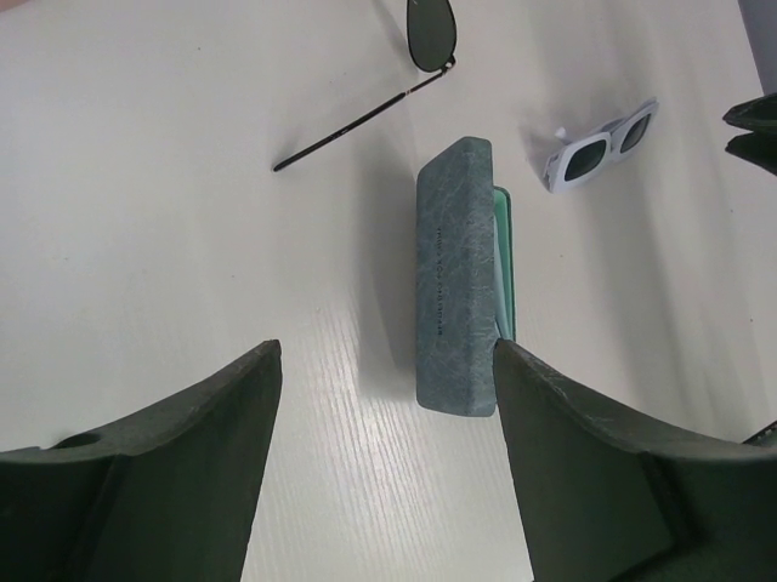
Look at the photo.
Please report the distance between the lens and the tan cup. can't see any tan cup
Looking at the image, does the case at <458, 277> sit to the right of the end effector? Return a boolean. true
